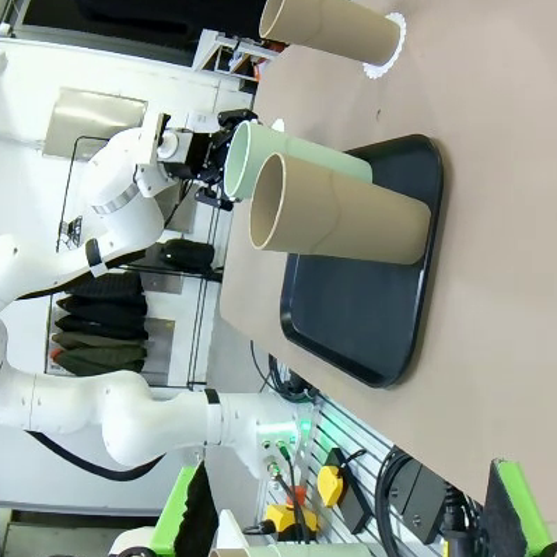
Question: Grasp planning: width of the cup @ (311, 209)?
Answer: 7 cm

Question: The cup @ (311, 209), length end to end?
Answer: 17 cm

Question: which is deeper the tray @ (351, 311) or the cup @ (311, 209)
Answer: The tray

